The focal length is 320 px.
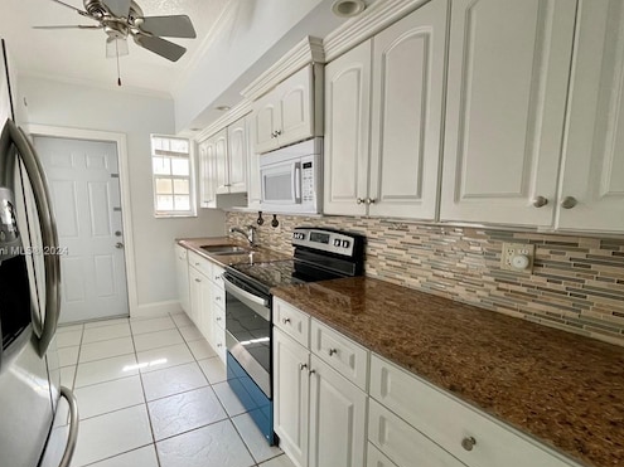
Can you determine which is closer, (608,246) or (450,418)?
(450,418)

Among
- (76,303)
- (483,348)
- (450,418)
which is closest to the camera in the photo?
(450,418)

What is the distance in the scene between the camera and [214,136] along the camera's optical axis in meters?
3.47

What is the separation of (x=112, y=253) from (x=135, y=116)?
161 centimetres

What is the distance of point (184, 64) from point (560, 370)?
3.51 metres

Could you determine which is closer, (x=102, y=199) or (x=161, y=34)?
(x=161, y=34)

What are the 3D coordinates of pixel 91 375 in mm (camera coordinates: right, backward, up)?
(-1785, -2527, -1159)

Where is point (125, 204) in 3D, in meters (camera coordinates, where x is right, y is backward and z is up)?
(-2.17, -3.75, 0.32)

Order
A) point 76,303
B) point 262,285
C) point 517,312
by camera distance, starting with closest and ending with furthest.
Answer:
point 517,312
point 262,285
point 76,303

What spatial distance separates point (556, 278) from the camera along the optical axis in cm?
115

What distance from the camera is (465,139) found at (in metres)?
1.15

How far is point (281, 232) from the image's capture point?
9.91ft

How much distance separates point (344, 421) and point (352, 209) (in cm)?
96

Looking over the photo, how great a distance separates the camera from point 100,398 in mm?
2228

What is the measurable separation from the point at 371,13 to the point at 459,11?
441 mm

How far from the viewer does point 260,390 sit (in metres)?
1.85

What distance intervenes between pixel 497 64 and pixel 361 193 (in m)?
0.72

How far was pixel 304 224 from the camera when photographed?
264cm

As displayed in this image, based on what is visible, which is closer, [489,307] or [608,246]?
[608,246]

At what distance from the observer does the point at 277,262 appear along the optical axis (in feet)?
8.25

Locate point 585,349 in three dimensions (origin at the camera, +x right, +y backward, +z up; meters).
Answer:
(0.85, -0.98, -0.36)

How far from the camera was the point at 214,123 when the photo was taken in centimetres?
338

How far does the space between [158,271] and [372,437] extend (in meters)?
3.61
